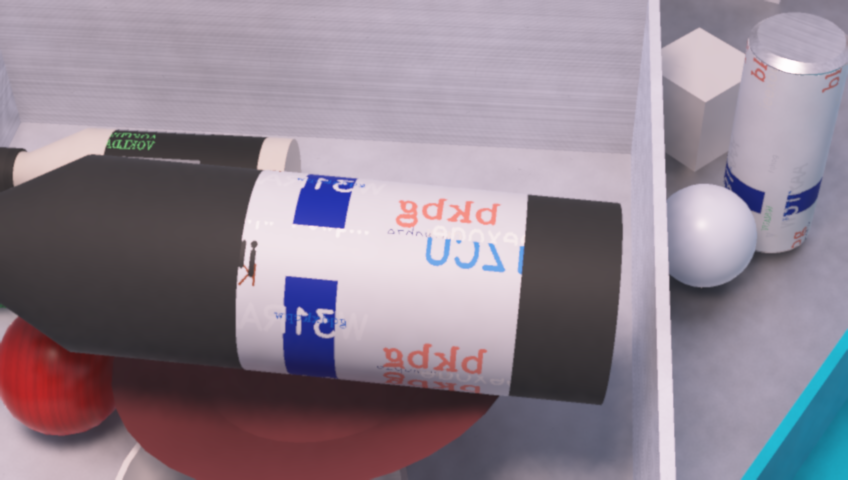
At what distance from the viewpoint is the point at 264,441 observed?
0.62 metres

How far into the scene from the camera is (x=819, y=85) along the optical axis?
702 millimetres

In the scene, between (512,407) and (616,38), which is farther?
(616,38)

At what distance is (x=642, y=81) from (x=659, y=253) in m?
0.19

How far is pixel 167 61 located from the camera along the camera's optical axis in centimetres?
83.8

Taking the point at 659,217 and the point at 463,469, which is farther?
the point at 463,469

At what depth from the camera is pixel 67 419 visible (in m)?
0.66

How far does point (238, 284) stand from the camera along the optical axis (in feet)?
1.85

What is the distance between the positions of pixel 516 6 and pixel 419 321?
284 millimetres

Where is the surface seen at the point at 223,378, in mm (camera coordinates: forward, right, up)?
(663, -97, -67)

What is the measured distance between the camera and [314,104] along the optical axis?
2.784 ft

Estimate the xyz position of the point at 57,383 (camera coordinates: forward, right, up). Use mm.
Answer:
(654, -174, -68)

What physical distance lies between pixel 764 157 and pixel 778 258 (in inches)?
2.93

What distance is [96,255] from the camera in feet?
1.85

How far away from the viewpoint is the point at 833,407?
2.239 ft

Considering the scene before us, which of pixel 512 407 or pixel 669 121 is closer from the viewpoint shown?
pixel 512 407

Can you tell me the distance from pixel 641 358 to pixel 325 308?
17.9 cm
